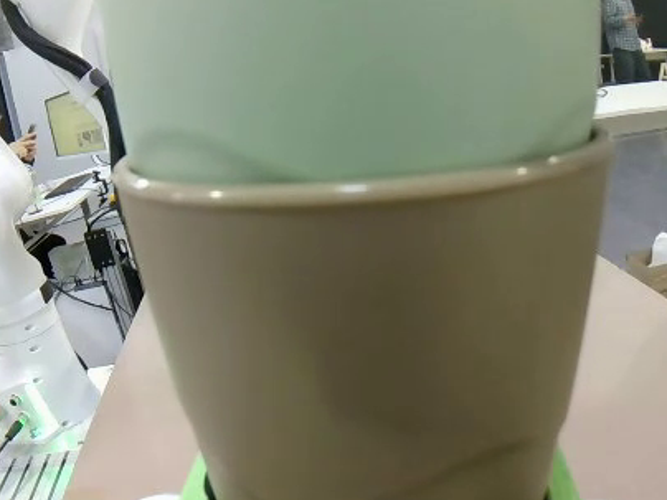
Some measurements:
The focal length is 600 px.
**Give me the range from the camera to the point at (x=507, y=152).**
Approximately 6.7 centimetres.

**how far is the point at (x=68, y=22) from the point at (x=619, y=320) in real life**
Approximately 74.0 centimetres.

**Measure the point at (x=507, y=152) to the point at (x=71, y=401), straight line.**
Approximately 85.8 centimetres.

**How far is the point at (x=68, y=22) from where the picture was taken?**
Approximately 67.6 centimetres.

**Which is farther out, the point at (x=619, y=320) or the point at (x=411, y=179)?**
The point at (x=619, y=320).

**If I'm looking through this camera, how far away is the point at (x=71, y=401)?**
Approximately 78.8 centimetres.

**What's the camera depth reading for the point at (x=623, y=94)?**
Approximately 204.6 centimetres.

